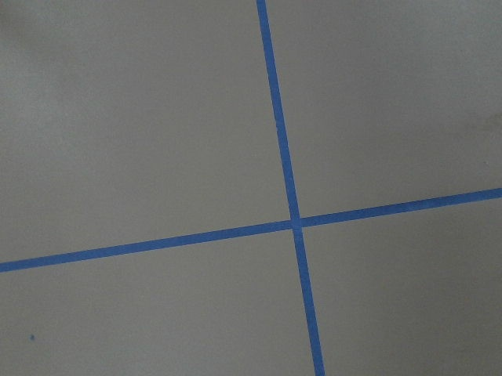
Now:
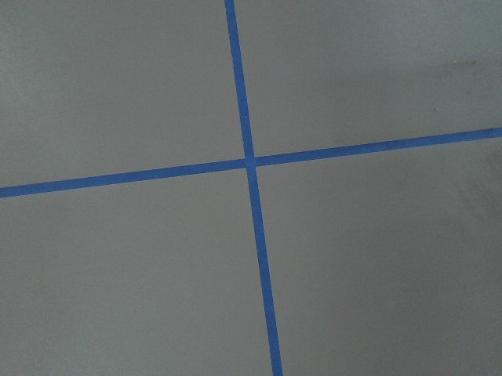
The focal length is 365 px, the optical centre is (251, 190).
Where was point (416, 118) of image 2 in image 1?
[465, 173]
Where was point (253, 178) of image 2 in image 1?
[300, 238]
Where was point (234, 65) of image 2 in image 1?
[278, 129]
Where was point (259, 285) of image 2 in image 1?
[308, 345]
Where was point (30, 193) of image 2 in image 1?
[94, 257]
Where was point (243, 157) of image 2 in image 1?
[289, 218]
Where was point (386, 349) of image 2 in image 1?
out of view
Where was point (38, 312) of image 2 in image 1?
[103, 368]
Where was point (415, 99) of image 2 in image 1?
[463, 153]
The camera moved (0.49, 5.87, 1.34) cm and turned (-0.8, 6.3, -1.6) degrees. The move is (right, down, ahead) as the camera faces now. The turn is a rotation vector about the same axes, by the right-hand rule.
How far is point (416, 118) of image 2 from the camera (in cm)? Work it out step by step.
Same point in image 1: (465, 173)
Lens distortion: small
With the camera's turn undone = (465, 173) rotated by (0.8, -6.3, 1.6) degrees = (415, 174)
Shift in y = 174 - 118 = 56 px
Pixels from centre = 174 - 190 = -16 px
Depth = (focal length · move down - pixels from centre · move ahead) / shift = (365 · 5.87 - (-16) · 1.34) / 56 = (2142.55 - (-21.44)) / 56 = 2163.99 / 56 = 38.6 cm
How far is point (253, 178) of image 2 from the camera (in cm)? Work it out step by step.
Same point in image 1: (300, 238)
Lens distortion: small
With the camera's turn undone = (300, 238) rotated by (0.8, -6.3, 1.6) degrees = (258, 233)
Shift in y = 233 - 178 = 55 px
Pixels from centre = 233 - 190 = 43 px
Depth = (focal length · move down - pixels from centre · move ahead) / shift = (365 · 5.87 - 43 · 1.34) / 55 = (2142.55 - 57.62) / 55 = 2084.93 / 55 = 37.9 cm
